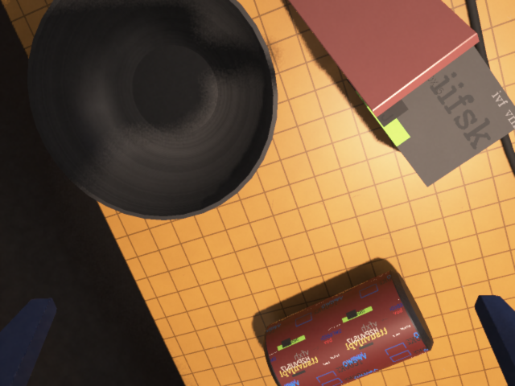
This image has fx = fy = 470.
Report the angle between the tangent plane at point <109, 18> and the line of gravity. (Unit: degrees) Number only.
40
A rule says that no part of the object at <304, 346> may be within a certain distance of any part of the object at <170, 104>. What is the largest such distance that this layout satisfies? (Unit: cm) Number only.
12.2
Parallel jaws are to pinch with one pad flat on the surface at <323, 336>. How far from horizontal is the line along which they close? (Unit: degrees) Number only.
47
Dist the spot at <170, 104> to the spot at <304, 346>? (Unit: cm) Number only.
21.6
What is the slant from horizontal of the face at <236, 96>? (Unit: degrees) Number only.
37
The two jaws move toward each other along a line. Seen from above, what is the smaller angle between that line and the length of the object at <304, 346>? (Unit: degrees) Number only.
30
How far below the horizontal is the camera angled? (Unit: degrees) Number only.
71
